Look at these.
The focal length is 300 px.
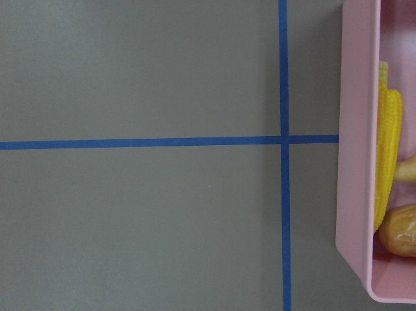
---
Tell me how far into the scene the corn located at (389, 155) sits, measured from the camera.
31.3 cm
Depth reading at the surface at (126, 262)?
37.7 cm
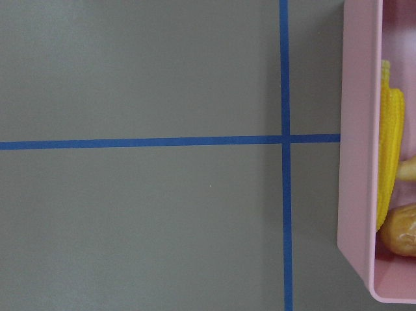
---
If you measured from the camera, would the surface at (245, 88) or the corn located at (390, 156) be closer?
the corn located at (390, 156)
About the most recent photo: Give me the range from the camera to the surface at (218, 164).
36.6 cm
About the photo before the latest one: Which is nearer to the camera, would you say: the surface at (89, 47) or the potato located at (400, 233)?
the potato located at (400, 233)
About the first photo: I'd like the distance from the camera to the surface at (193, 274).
37.3 cm
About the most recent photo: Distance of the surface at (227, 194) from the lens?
36.7 cm
